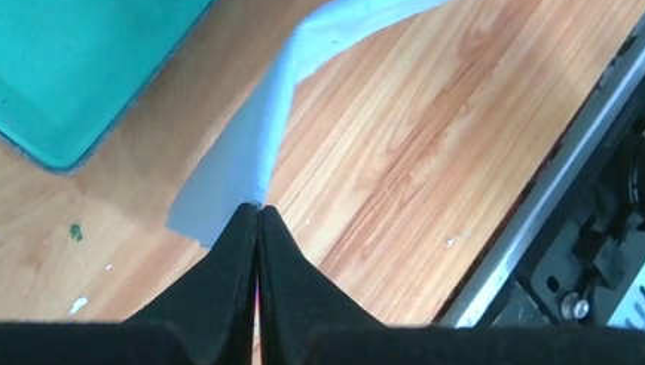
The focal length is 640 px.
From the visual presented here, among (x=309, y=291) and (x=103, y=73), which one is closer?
(x=309, y=291)

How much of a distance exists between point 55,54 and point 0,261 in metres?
0.068

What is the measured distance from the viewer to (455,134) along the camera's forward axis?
11.39 inches

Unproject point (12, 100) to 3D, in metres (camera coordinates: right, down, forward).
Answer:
(-0.094, -0.025, 0.184)

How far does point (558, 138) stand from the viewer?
332mm

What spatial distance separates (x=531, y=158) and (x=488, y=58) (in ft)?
0.187

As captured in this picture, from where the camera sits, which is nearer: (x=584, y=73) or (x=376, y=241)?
(x=376, y=241)

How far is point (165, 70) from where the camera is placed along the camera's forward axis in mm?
213

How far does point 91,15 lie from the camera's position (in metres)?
0.194

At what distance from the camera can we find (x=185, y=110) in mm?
220

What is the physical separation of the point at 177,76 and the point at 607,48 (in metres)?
0.228

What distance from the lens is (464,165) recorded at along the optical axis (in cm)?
29.5

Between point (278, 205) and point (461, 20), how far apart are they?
0.115 m

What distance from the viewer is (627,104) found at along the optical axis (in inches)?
13.61

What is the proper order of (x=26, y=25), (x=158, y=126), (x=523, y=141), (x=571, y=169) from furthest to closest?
(x=571, y=169) > (x=523, y=141) > (x=158, y=126) > (x=26, y=25)

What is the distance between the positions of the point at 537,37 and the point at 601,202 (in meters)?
0.095

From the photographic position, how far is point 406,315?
29.3cm

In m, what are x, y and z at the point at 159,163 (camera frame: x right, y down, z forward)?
(-0.057, -0.007, 0.219)

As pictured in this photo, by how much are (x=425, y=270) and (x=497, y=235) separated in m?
0.047

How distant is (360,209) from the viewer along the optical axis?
269 millimetres

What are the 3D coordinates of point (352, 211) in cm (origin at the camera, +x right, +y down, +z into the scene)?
(1.2, 1.1, 26.7)

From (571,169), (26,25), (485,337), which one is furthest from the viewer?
(571,169)

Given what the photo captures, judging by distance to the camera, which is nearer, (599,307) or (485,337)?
(485,337)
